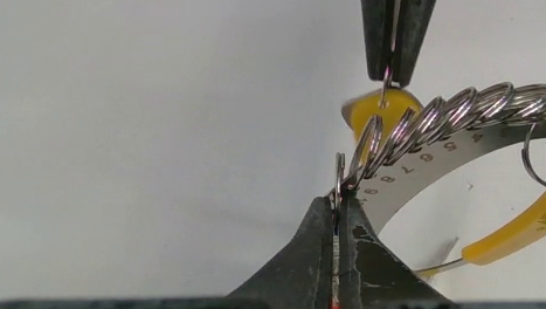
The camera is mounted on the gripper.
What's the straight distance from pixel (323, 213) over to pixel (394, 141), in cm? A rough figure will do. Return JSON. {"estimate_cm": 3}
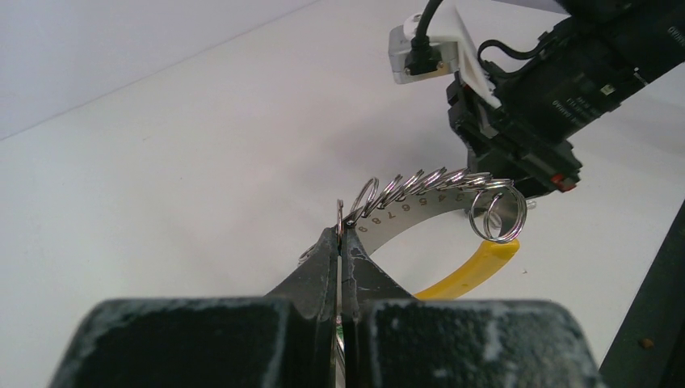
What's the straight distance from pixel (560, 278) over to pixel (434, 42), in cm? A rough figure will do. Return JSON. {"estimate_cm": 21}
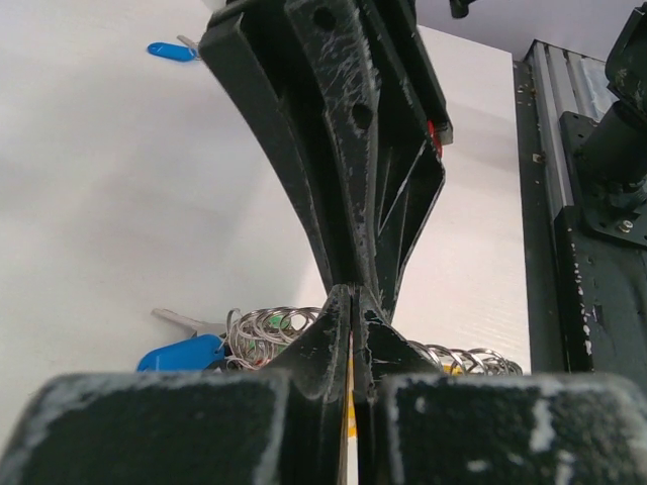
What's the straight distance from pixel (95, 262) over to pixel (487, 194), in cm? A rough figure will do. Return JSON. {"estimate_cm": 30}
